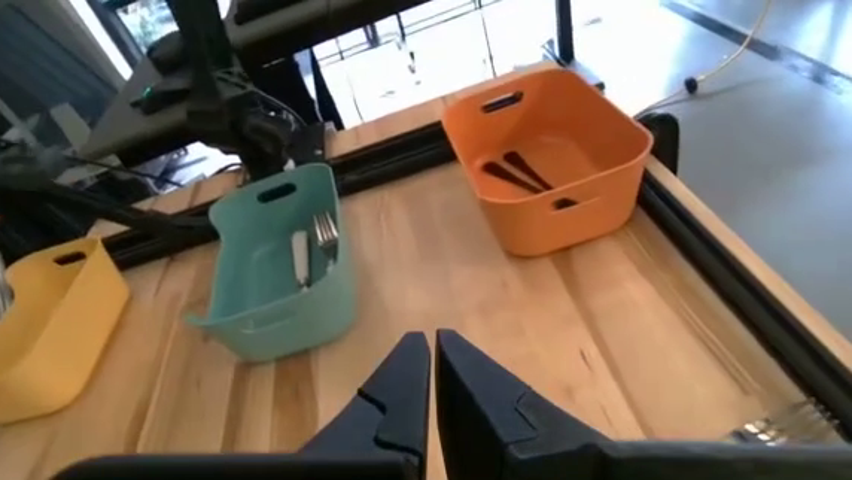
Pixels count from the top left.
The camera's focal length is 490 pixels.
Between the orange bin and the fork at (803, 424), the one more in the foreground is the fork.
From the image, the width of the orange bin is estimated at 16.8 centimeters.
